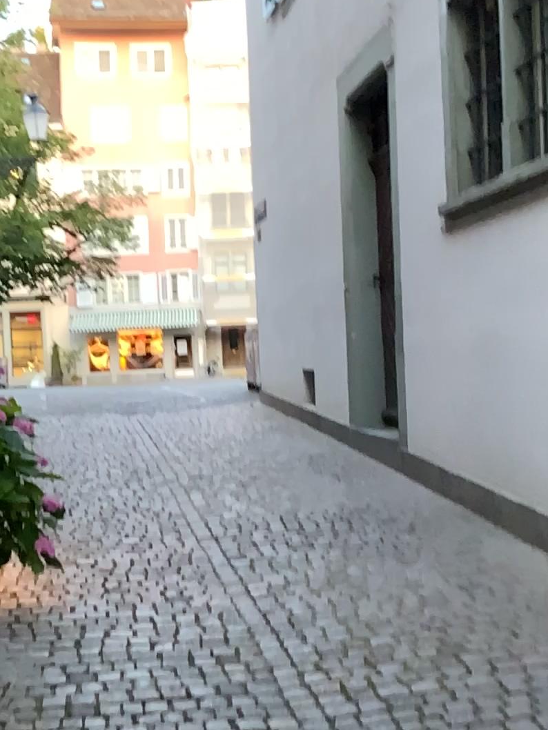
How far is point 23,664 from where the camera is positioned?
159 inches

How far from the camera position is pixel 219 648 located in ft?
13.7

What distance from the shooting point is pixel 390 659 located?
4005 millimetres

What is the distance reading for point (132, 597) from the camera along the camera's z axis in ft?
15.9
